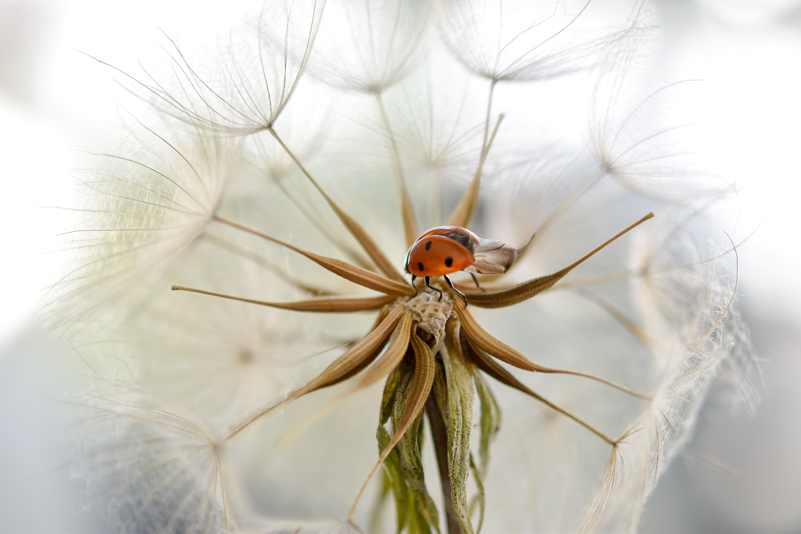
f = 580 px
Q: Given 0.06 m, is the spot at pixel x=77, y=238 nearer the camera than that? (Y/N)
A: Y.
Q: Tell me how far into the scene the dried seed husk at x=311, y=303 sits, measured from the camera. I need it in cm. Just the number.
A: 3.6
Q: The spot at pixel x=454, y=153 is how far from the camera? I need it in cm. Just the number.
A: 5.0
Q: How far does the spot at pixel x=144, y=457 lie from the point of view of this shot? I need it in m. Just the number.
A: 0.038
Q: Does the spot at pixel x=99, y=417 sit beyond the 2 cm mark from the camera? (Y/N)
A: Y.
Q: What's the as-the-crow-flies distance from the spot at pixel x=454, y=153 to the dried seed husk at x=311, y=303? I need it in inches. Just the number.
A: 0.8
